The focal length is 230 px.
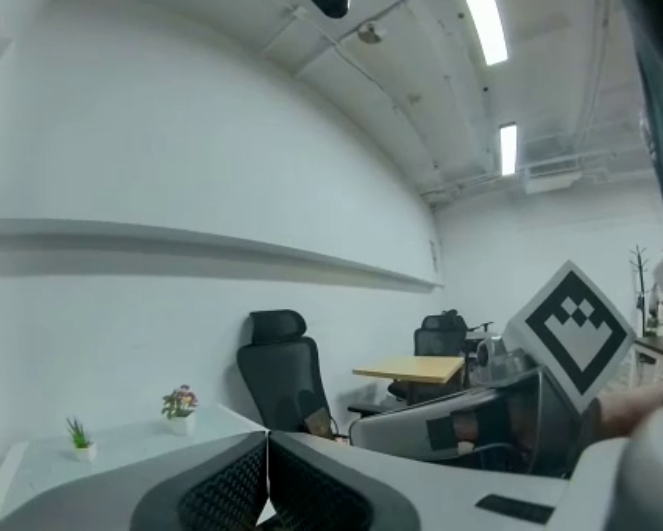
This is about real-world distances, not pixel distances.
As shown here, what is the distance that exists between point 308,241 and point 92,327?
114.7cm

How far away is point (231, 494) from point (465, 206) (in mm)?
4882

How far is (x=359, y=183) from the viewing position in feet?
7.07

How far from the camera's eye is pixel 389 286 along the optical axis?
2.59 metres

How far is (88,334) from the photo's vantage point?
514 mm

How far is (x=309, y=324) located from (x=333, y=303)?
303 millimetres

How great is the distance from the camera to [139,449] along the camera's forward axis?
0.38 m

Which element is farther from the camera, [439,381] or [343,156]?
[343,156]

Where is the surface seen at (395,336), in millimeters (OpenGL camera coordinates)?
(720, -751, -2552)

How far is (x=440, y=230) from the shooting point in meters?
4.38

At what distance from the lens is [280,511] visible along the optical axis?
0.07m

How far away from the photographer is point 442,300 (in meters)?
4.24

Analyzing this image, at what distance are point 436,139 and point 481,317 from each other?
110.95 inches

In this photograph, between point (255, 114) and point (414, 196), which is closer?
point (255, 114)

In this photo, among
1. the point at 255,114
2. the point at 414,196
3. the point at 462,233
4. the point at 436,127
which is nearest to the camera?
the point at 255,114

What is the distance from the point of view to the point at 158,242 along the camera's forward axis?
2.663 ft

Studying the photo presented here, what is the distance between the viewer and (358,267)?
6.575ft

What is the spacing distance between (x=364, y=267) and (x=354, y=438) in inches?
75.91

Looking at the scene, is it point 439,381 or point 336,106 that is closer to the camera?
point 439,381

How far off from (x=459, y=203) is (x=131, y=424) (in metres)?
5.04

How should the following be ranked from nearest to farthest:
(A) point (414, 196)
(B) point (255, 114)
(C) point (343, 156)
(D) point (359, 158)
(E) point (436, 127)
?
(B) point (255, 114) → (C) point (343, 156) → (D) point (359, 158) → (E) point (436, 127) → (A) point (414, 196)

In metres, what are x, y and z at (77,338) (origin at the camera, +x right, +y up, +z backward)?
(-0.854, -0.212, -0.478)

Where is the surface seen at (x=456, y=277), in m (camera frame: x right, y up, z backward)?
(2.197, -0.147, -4.158)
